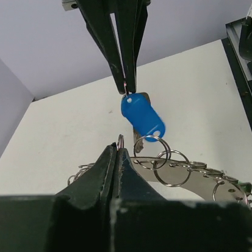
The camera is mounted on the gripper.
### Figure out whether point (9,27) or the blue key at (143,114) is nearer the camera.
blue key at (143,114)

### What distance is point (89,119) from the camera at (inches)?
26.6

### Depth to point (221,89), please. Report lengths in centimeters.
53.7

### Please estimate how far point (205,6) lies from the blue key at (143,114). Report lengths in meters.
0.596

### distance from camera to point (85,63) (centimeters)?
83.0

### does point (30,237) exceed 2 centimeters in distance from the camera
Yes

